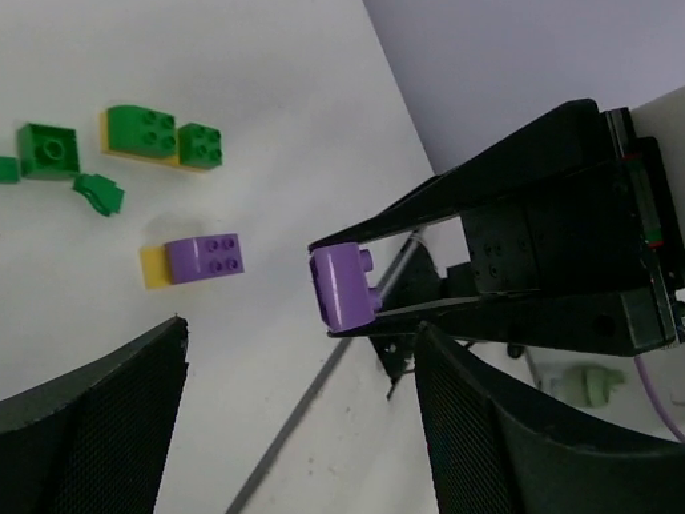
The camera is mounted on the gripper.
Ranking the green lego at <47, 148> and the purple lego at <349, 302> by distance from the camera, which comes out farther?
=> green lego
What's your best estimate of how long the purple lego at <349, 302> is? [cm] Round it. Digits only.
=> 3
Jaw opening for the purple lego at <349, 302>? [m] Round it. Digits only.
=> 0.02
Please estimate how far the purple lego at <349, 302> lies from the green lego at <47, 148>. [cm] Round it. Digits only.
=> 26
